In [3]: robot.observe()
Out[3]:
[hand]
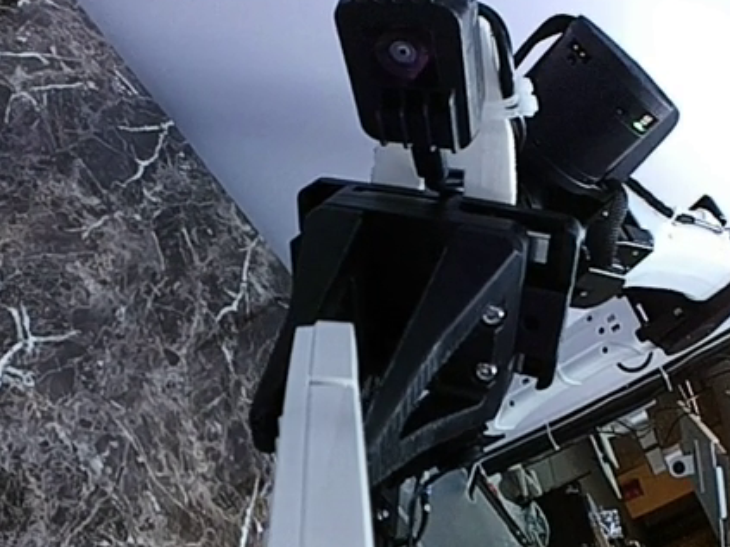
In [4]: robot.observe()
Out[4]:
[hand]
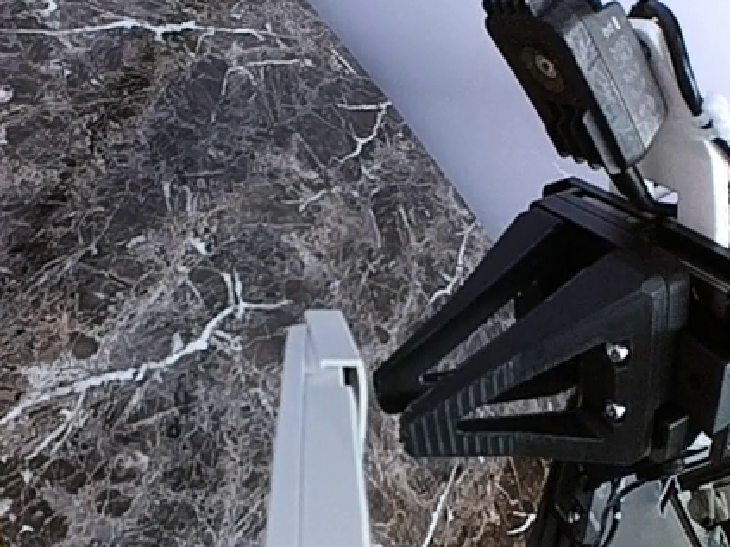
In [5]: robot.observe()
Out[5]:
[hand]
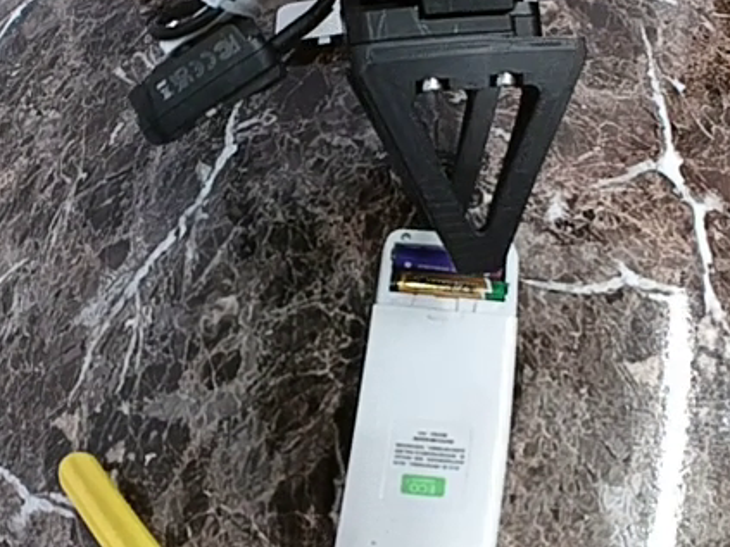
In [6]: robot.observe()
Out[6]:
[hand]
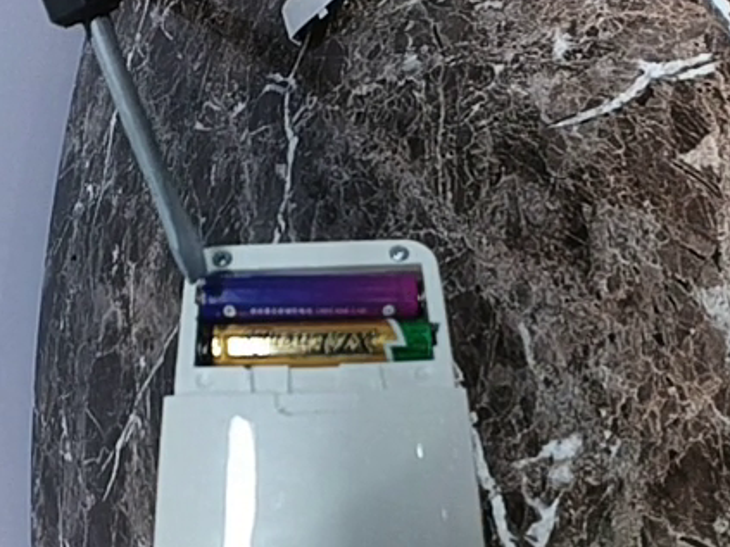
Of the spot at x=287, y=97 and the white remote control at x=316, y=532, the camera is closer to the white remote control at x=316, y=532.
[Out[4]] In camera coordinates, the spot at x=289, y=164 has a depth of 48.9 centimetres.
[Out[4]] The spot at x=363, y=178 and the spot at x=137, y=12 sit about 25.9 centimetres from each other.
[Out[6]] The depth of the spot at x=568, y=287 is 21.0 centimetres.
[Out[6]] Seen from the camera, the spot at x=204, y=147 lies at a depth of 39.0 centimetres.
